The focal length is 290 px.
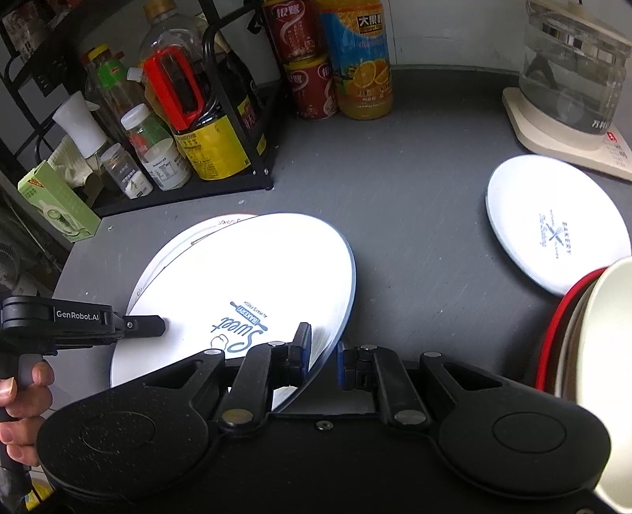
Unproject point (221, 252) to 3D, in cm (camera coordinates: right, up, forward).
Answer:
(-7.8, 0.6, 21.5)

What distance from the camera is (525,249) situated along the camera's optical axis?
0.731 ft

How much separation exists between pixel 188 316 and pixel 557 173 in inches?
15.10

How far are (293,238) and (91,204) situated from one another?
1.578 ft

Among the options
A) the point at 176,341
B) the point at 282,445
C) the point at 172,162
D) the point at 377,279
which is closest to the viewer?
the point at 282,445

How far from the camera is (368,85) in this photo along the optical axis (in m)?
0.324

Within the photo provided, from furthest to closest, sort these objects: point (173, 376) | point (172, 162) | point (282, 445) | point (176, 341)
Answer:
point (172, 162), point (176, 341), point (173, 376), point (282, 445)

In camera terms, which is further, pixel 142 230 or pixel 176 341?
pixel 142 230

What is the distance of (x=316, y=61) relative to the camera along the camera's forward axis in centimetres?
32.2

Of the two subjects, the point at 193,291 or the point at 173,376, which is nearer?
the point at 173,376

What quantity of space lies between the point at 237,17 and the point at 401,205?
0.900ft

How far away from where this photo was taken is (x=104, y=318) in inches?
5.82

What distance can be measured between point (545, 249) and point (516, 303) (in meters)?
0.066

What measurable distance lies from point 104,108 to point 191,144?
0.695ft

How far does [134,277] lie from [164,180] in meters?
0.137

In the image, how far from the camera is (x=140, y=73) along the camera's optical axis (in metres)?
0.247

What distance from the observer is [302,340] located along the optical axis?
0.113m

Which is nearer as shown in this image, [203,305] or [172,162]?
[203,305]

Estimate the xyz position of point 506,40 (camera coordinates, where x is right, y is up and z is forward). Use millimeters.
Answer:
(278, 336, 287)

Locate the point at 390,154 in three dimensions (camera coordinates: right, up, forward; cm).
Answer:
(7.9, 12.7, 33.0)

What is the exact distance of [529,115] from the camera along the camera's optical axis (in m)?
0.277

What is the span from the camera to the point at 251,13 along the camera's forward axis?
0.939ft

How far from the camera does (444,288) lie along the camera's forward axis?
0.232 m
